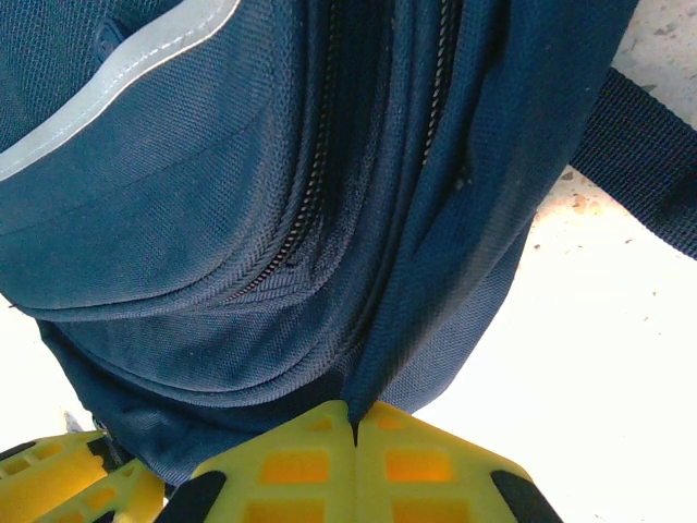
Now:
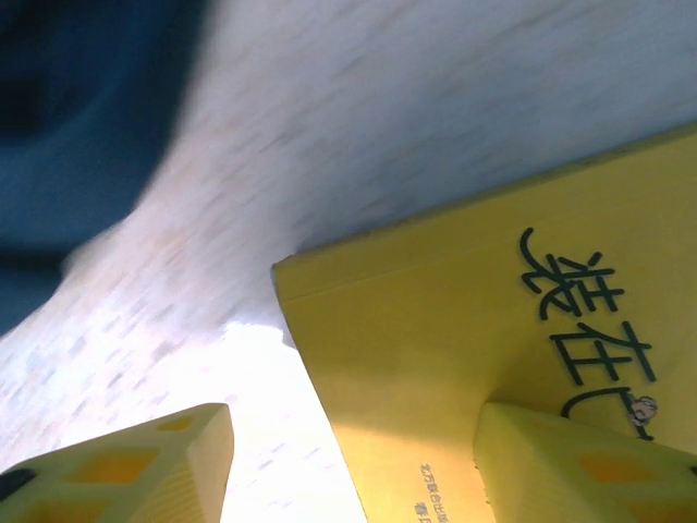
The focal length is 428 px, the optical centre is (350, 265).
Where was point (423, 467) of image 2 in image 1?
out of view
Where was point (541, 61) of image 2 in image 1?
out of view
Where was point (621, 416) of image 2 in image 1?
out of view
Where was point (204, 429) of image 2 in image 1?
on the gripper
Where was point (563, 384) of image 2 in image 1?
out of view
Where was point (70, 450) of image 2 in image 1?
on the gripper
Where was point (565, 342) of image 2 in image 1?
out of view
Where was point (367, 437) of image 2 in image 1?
out of view
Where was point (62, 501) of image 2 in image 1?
on the gripper
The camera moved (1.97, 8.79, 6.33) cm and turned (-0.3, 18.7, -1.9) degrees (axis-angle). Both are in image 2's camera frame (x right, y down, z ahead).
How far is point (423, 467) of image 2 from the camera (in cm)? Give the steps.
In image 1: out of view, so can't triangulate
Depth ≈ 9.6 cm
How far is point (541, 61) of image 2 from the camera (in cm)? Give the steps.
In image 1: out of view, so can't triangulate
Depth ≈ 8.1 cm
